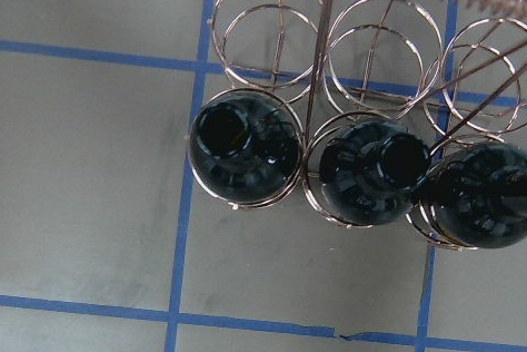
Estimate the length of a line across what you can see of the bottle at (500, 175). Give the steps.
Real size ~ 6.5 cm
Edges: (486, 143), (526, 235)
Size in the image = sqrt((526 - 486)**2 + (235 - 143)**2) = 100 px
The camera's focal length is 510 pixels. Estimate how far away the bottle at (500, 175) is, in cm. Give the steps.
Depth = focal length * real size / size in the image = 510 * 6.5 / 100 = 33.1 cm
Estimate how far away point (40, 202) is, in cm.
48.3
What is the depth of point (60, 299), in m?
0.483
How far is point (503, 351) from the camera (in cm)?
49.7
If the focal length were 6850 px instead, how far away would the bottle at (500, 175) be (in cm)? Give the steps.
Depth = focal length * real size / size in the image = 6850 * 6.5 / 100 = 445.2 cm
